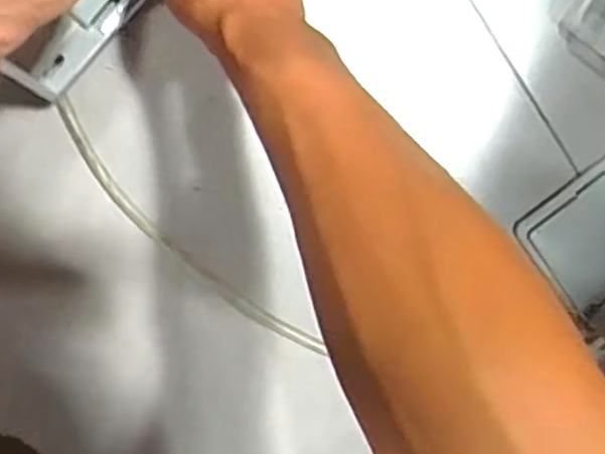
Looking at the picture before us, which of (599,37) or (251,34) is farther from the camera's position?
(599,37)

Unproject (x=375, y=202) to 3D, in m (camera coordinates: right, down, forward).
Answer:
(0.022, -0.007, 0.206)

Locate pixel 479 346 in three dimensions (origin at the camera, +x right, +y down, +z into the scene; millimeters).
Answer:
(42, 28, 167)

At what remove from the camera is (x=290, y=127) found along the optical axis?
24.6 cm

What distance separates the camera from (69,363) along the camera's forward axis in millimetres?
437

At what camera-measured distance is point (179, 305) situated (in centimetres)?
44.0

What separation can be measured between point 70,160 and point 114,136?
3.0 centimetres

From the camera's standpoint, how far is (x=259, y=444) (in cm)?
45.0

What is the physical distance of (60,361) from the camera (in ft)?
1.431

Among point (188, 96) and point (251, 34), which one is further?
point (188, 96)

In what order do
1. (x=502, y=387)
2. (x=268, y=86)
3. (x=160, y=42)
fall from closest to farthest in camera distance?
(x=502, y=387), (x=268, y=86), (x=160, y=42)

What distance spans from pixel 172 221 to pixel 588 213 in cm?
26.8

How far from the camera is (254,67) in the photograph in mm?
266

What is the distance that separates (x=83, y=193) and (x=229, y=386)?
0.150m

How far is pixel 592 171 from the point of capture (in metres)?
0.456

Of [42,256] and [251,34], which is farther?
[42,256]

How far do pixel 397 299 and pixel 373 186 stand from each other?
0.130 ft

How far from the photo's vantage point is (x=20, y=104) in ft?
1.376

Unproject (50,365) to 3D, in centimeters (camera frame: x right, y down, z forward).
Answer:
(-15.4, 8.5, 43.5)

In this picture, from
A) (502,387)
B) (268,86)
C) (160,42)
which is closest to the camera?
(502,387)

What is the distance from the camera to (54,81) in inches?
15.64

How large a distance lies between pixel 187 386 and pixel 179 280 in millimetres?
68

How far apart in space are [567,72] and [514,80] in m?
0.038
